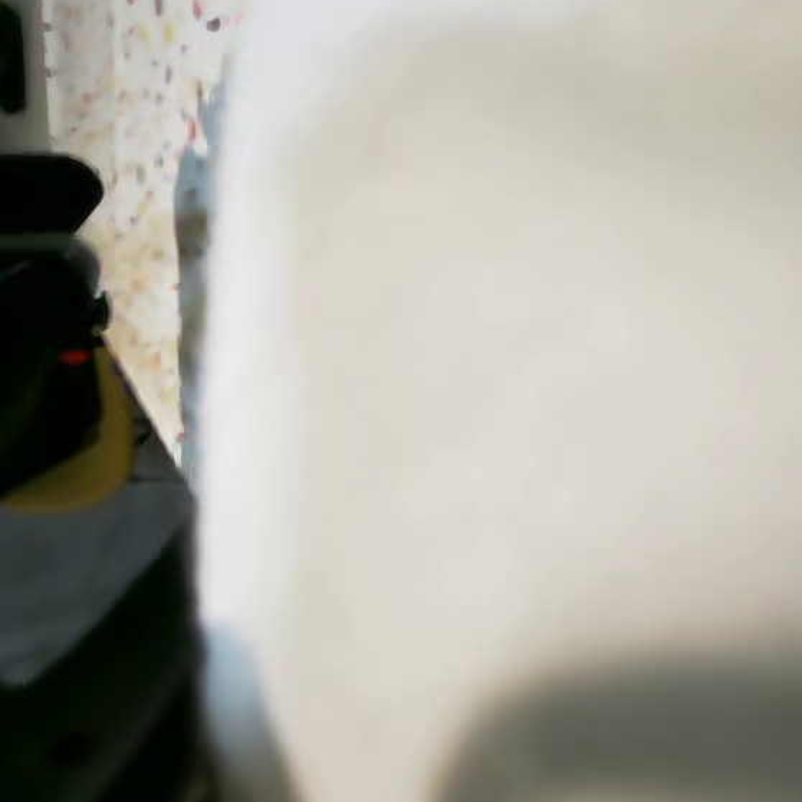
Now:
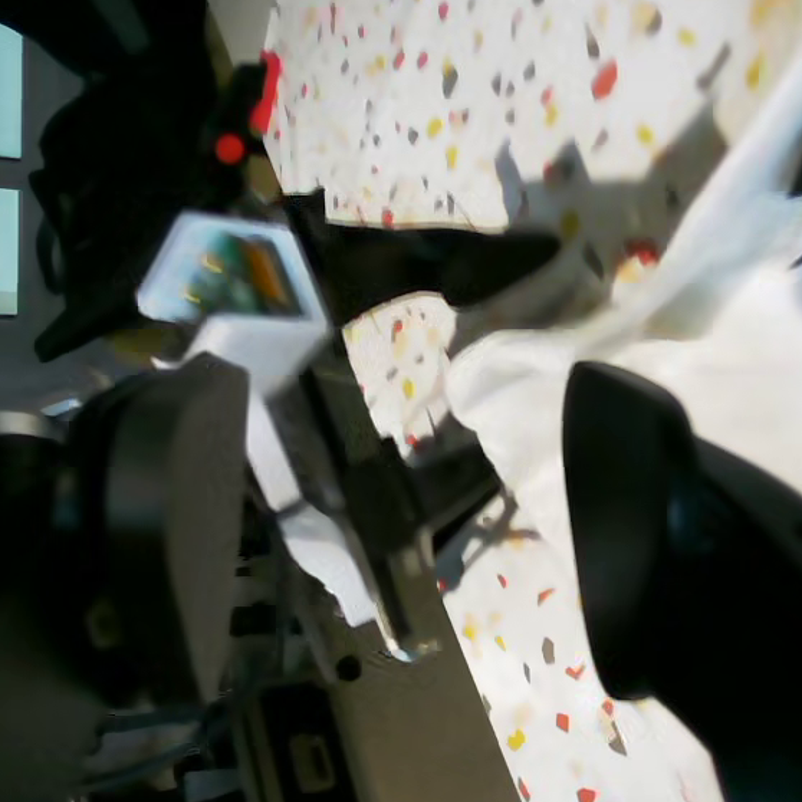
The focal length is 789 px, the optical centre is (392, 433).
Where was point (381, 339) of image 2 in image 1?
[135, 341]
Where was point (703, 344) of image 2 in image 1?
[247, 207]
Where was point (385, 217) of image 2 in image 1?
[116, 250]
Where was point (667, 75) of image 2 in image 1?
[194, 59]
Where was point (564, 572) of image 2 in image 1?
[236, 411]
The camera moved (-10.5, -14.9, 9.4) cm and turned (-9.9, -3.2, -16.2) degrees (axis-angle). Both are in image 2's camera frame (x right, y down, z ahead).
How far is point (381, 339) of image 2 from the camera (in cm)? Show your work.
In image 1: (135, 341)
Lens distortion: small
With the camera's turn undone = (135, 341) rotated by (9.9, 3.2, 16.2) degrees = (229, 138)
Parallax in y = 138 − 339 = -201 px
Pixels from centre = 138 − 433 = -295 px
Depth = (focal length × move down − pixels from centre × move ahead) ÷ parallax = (789 × (-14.9) − (-295) × 9.4) ÷ (-201) = (-11756.1 − (-2773)) ÷ (-201) = -8983.1 ÷ (-201) = 44.7 cm
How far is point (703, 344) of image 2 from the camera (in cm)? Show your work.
In image 1: (247, 207)
Lens distortion: small
With the camera's turn undone = (247, 207) rotated by (9.9, 3.2, 16.2) degrees = (376, 26)
Parallax in x = 376 − 703 = -327 px
Pixels from centre = 376 − 392 = -16 px
Depth = (focal length × move right − pixels from centre × move ahead) ÷ parallax = (789 × (-10.5) − (-16) × 9.4) ÷ (-327) = (-8284.5 − (-150.4)) ÷ (-327) = -8134.1 ÷ (-327) = 24.9 cm
